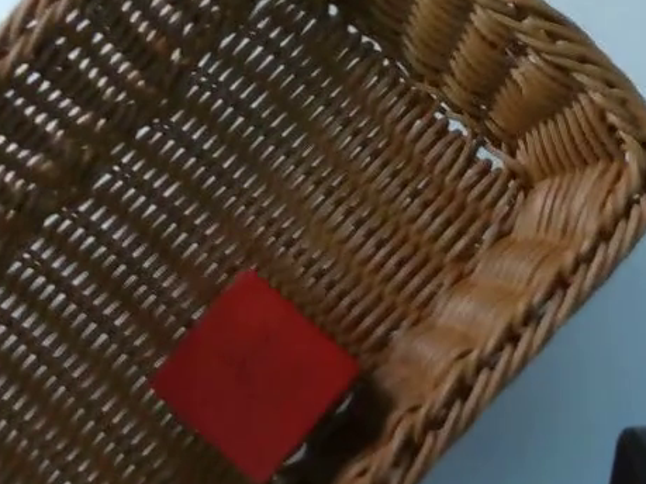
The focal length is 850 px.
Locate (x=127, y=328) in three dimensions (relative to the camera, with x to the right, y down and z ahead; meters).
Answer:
(-0.089, 0.039, 0.393)

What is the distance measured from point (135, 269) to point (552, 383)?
0.653 ft

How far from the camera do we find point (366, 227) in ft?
1.288

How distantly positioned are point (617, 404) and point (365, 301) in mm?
126

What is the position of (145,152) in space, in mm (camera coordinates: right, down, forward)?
(-79, -40, 388)

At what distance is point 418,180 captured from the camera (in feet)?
1.293

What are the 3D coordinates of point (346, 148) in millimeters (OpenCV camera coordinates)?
(11, -44, 399)

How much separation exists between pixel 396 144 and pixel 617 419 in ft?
0.532

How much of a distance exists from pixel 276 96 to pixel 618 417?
0.707ft

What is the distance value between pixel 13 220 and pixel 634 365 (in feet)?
0.930

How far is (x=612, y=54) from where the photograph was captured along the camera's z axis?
44.2 cm

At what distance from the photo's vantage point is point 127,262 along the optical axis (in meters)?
0.391

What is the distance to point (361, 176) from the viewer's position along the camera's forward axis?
39.8 cm

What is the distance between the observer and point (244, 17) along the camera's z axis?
39.1 cm

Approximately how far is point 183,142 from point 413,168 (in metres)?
0.105

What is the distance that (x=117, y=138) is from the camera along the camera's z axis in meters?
0.380

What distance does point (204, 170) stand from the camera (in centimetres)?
39.5

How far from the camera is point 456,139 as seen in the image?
1.277 ft
